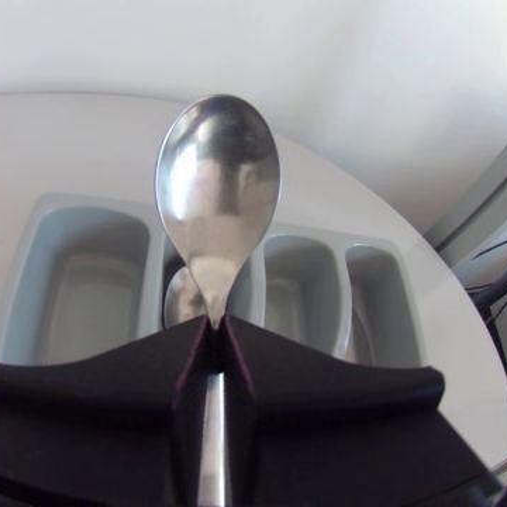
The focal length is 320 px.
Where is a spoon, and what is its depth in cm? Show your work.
Pixel: (218, 159)
Edges: (155, 178), (264, 232)
Size in pixels = √((264 − 155)² + (232 − 178)²) = 122 px
True size ≈ 3.6 cm
Distance from the camera = focal length × true size / size in pixels = 320 × 3.6 / 122 = 9.4 cm
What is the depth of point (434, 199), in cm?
63.2
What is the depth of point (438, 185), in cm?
59.2
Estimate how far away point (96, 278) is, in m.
0.227
